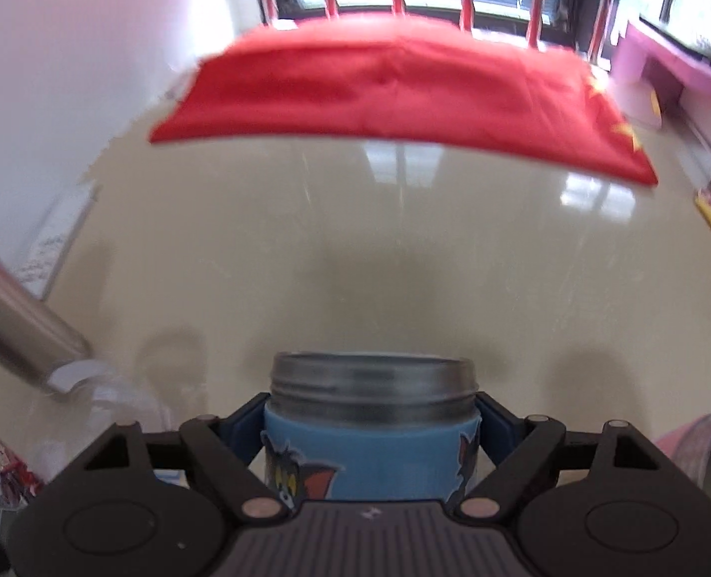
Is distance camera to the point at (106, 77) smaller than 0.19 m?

no

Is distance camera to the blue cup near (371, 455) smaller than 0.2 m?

yes

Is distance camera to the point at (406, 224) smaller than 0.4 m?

yes

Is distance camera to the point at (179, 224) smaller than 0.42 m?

yes

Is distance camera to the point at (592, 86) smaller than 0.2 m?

no

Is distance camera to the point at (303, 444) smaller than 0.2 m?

yes

